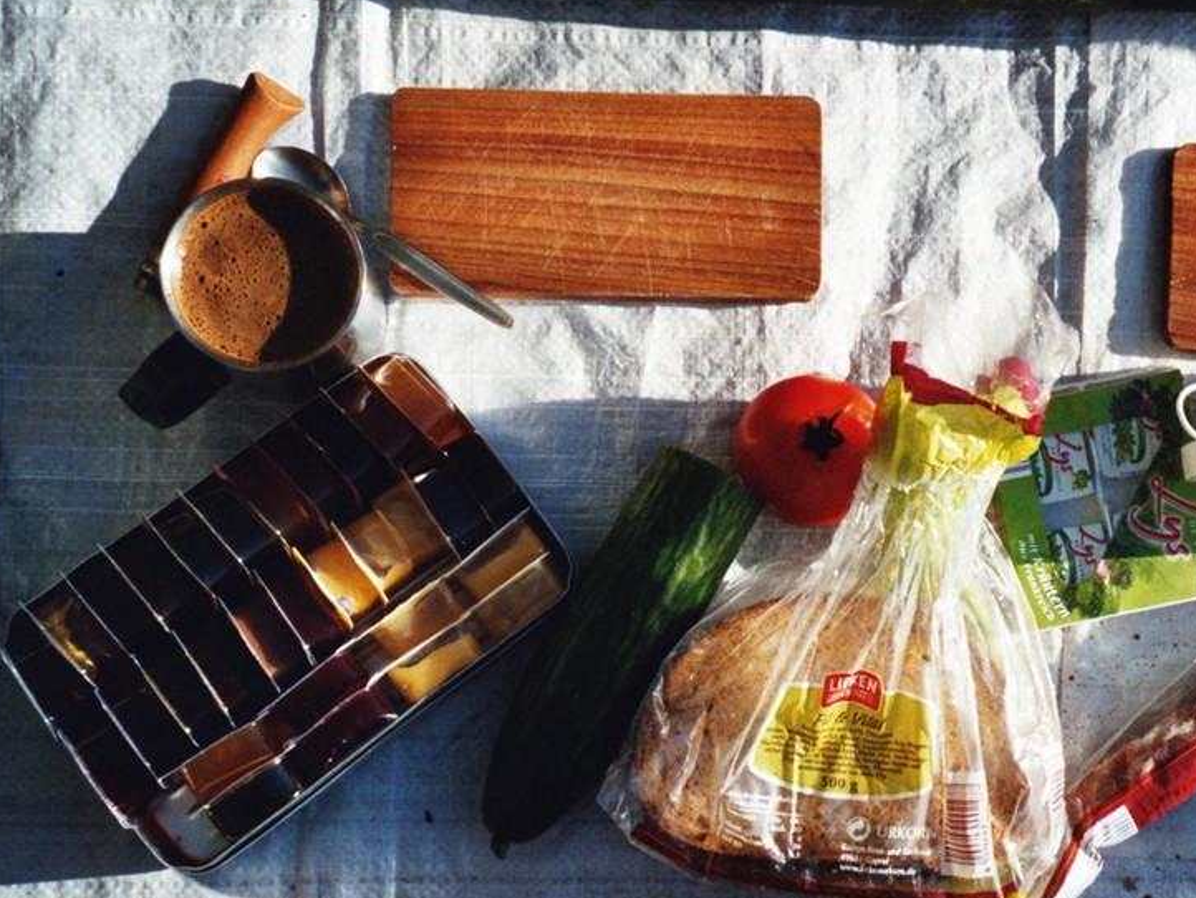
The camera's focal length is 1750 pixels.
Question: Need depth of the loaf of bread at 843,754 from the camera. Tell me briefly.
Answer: Its depth is about 76.1 centimeters.

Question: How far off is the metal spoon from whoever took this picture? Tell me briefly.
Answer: Somewhere near 79.2 centimeters.

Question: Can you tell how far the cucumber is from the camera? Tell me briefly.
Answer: 78.9 centimeters.

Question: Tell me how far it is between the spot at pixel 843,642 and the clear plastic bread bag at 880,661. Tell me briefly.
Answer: Roughly 1.9 centimeters in a straight line.

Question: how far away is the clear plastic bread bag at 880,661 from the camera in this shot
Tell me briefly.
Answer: Approximately 76.8 centimeters.

